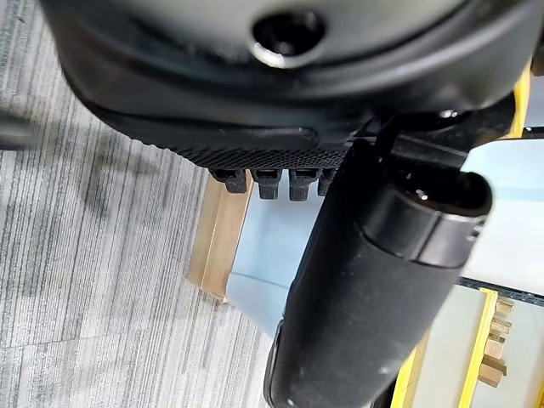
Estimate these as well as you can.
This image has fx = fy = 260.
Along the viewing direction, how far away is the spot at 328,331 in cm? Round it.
8 cm

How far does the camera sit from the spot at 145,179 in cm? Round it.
59 cm

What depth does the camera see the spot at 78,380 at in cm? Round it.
58 cm

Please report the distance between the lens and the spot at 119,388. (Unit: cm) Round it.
65 cm

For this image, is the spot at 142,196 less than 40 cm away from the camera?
Nope

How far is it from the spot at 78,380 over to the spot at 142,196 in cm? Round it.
44 cm

